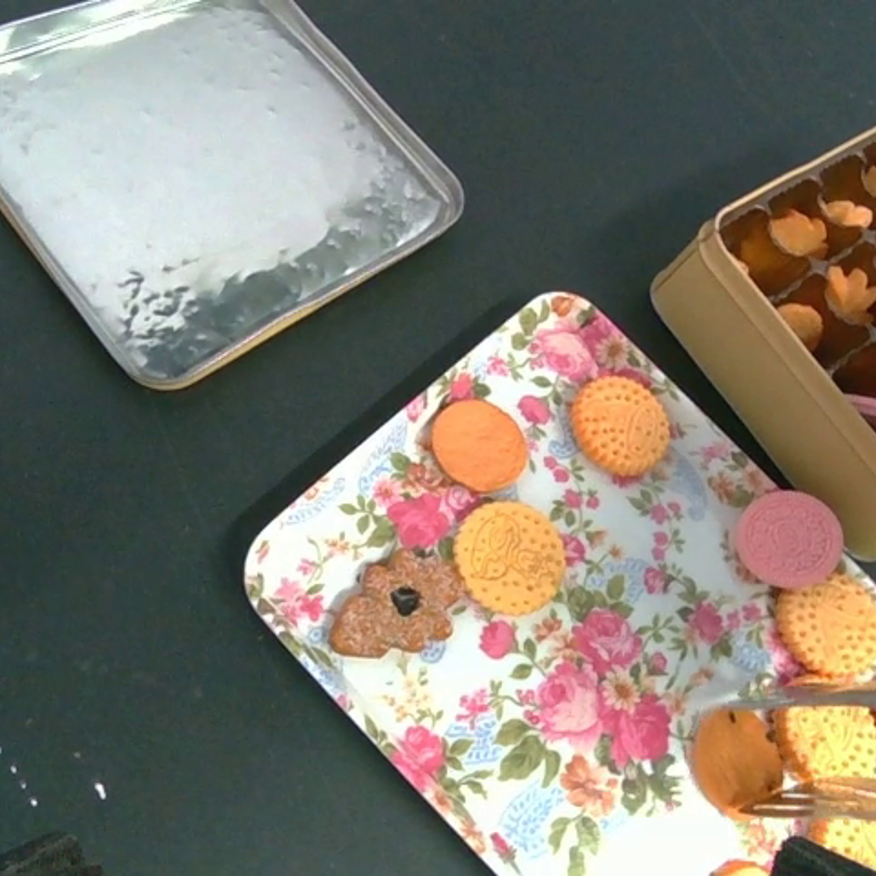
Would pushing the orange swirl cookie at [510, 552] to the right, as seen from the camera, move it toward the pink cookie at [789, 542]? Yes
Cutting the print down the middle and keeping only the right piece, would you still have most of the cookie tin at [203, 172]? No
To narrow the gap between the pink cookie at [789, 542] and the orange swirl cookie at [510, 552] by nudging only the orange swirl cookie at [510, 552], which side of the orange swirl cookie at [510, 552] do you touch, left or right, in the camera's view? Left
